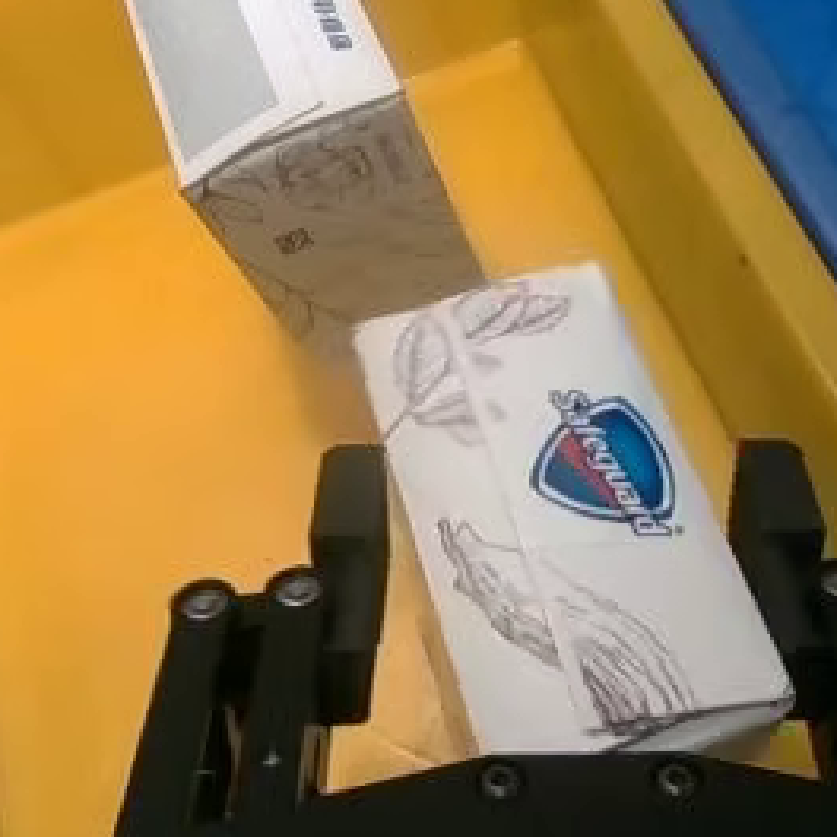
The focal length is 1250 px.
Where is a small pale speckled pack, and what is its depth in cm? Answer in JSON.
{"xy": [271, 106], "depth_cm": 16.1}
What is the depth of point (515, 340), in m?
0.16
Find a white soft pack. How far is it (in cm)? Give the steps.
Location: (565, 515)
Endpoints: (422, 570), (698, 484)
Apparent span = √((698 − 422)² + (570 − 484)²) = 289 px
Actual span ≈ 3.5 cm
Depth = focal length × actual span / apparent span = 1250 × 3.5 / 289 = 15.1 cm
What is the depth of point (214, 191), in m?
0.17
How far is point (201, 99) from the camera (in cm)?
16.5
